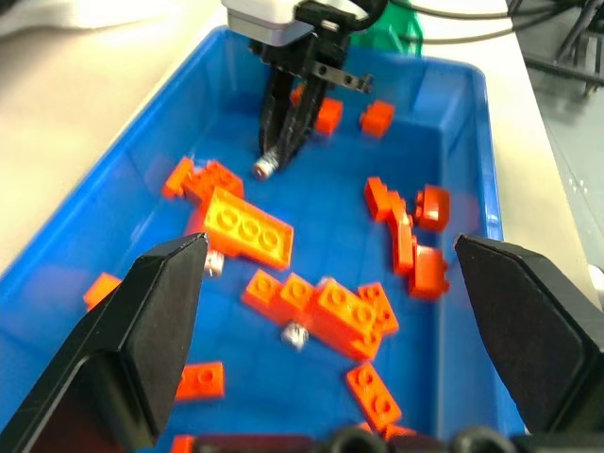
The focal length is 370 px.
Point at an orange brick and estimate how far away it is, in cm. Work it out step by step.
Position in the image: (376, 401)
Endpoints: (360, 404), (386, 388)
Apparent size = sqrt((386 - 360)**2 + (404 - 388)**2) = 31 px
Real size ~ 1.6 cm
Depth = focal length * real size / apparent size = 370 * 1.6 / 31 = 19.1 cm
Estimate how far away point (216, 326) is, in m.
0.216
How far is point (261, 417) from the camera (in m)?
0.187
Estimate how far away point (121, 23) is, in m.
0.432
